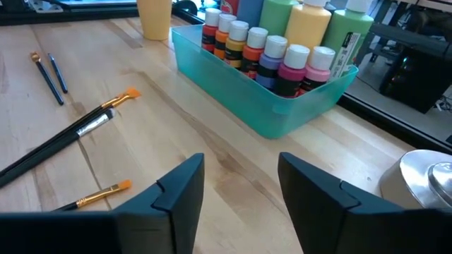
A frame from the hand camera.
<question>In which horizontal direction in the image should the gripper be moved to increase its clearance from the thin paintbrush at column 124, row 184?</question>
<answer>Right.</answer>
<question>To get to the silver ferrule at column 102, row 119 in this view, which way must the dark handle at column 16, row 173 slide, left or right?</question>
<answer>Right.</answer>
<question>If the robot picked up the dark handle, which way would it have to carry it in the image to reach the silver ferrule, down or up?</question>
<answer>Up.</answer>
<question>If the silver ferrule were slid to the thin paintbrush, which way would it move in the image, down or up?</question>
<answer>Down.</answer>
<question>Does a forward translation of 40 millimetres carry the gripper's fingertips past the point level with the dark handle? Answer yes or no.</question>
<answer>No.</answer>
